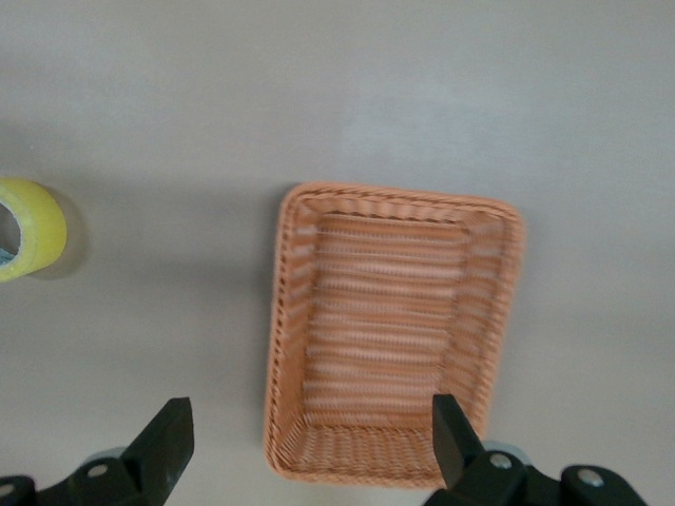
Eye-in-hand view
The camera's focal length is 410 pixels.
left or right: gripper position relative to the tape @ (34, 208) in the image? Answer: Right
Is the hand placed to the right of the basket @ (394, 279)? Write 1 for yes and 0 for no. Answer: 0
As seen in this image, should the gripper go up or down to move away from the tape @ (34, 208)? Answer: Down
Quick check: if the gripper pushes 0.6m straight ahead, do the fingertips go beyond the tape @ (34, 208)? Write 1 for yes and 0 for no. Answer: 1
